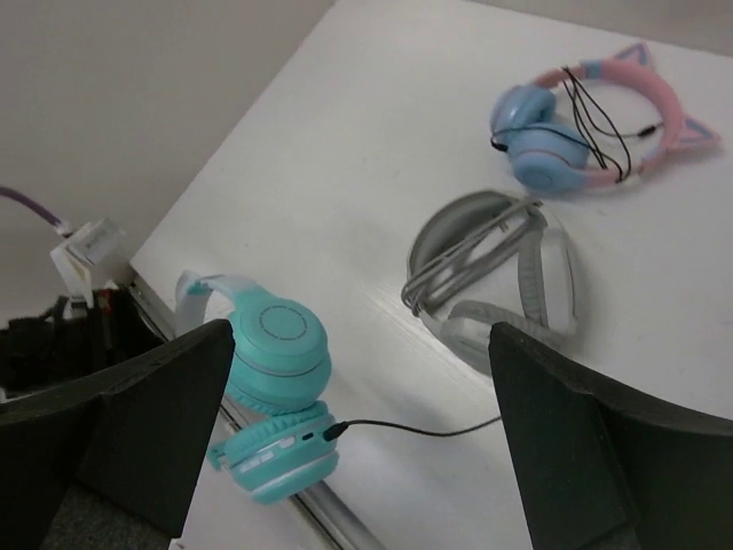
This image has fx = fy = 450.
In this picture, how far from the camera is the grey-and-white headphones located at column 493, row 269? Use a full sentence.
From where the picture was taken, the grey-and-white headphones located at column 493, row 269 is about 0.548 m away.

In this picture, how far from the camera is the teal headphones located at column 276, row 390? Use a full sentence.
From where the picture was taken, the teal headphones located at column 276, row 390 is about 0.293 m away.

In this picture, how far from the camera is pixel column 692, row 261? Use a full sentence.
From where the picture was taken, pixel column 692, row 261 is about 0.468 m away.

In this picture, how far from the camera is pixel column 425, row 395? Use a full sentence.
From where the picture was taken, pixel column 425, row 395 is about 0.525 m away.

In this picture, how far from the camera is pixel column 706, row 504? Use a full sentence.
From where the picture was taken, pixel column 706, row 504 is about 0.055 m away.

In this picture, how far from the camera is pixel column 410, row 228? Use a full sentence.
From where the picture was taken, pixel column 410, row 228 is about 0.614 m away.

